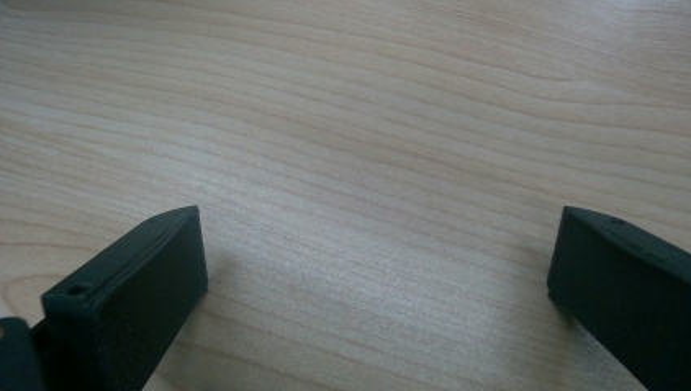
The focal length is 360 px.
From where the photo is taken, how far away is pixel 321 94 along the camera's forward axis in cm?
12.6

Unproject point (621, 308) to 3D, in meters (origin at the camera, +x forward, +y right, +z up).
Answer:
(0.065, 0.051, -0.021)

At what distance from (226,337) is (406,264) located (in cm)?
5.1

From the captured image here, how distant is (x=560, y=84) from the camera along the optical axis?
12.7 centimetres

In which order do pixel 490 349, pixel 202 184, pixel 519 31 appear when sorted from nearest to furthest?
pixel 490 349 < pixel 202 184 < pixel 519 31

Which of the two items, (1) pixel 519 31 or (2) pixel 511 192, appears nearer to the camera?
(2) pixel 511 192

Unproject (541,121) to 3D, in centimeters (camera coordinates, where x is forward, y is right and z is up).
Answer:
(12.0, 6.6, 2.5)

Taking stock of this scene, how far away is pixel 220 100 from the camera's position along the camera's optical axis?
125mm

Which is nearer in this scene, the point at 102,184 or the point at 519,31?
the point at 102,184

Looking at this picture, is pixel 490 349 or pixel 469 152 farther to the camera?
pixel 469 152

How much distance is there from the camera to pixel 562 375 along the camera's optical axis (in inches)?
3.38

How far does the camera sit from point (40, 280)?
0.319ft

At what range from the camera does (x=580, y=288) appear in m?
0.07

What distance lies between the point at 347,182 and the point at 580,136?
79 millimetres

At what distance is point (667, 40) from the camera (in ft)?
0.45

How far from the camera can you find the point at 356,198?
0.11 m

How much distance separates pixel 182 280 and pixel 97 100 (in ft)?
0.31

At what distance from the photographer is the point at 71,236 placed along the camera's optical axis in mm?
103

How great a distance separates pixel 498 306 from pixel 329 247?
0.05 m

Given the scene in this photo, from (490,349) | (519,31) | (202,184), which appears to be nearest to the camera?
(490,349)

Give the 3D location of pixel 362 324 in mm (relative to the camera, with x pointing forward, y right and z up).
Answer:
(92, 4, -33)

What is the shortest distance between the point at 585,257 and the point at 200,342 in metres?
0.09

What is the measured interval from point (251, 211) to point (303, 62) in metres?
0.06
